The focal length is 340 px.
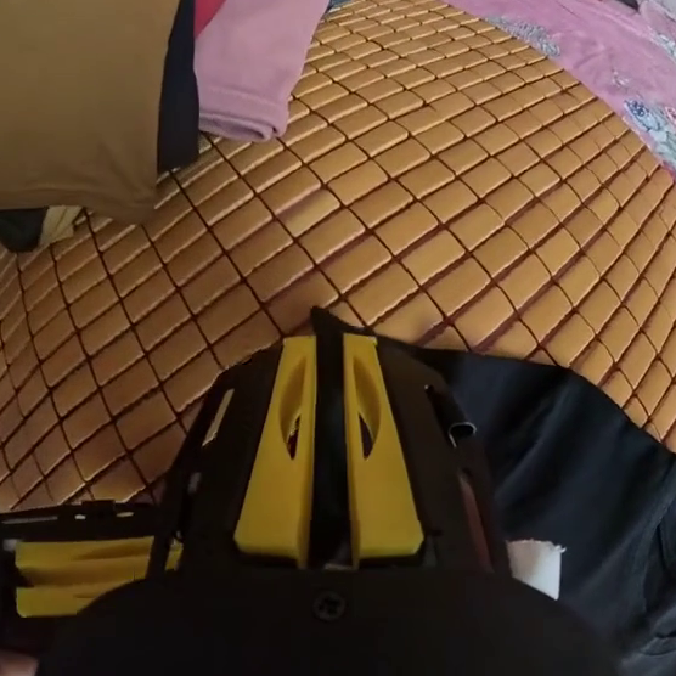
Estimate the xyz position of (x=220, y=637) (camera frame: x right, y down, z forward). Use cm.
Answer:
(-1.8, 4.6, 3.8)

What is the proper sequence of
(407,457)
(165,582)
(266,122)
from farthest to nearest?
(266,122) → (407,457) → (165,582)

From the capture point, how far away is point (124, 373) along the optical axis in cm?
17.4

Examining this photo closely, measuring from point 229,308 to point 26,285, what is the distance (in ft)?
0.590

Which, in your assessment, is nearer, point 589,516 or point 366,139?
point 589,516

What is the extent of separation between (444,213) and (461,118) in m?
0.097

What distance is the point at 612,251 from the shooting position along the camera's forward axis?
0.188 metres

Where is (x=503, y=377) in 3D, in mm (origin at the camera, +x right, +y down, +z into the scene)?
(85, 20, 163)

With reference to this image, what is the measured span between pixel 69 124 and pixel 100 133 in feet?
0.069

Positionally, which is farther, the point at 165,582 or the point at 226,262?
the point at 226,262

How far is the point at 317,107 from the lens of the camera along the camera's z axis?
222 mm

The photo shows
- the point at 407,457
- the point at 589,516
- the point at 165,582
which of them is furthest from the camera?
the point at 589,516

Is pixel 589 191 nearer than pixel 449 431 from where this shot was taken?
No

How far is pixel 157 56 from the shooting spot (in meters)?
0.121

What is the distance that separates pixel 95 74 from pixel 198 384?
17.7cm

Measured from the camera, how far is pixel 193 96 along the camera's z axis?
0.149 m

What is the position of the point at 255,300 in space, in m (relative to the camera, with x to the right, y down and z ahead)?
(-0.045, -0.020, 0.182)

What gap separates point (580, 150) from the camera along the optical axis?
213 mm

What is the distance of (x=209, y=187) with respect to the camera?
0.204m

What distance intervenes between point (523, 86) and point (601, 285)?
0.652ft

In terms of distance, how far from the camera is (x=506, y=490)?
0.489 feet

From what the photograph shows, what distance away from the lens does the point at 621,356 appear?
17.0 centimetres

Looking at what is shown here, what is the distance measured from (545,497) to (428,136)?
236 mm
